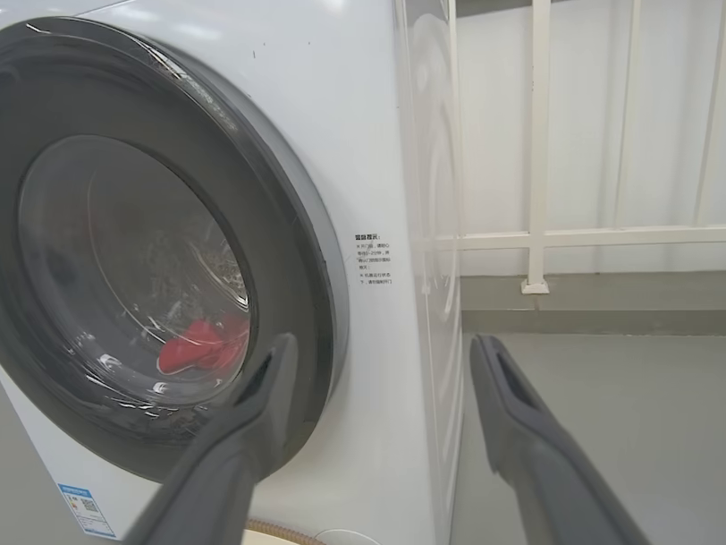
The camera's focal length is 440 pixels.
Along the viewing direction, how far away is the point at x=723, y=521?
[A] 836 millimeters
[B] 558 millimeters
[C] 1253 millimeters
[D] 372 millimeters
B
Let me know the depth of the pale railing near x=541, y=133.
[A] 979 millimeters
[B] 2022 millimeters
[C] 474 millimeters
A
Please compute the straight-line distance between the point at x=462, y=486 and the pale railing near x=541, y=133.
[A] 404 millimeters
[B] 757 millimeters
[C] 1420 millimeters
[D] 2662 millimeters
B
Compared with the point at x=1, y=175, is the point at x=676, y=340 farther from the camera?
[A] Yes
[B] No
A
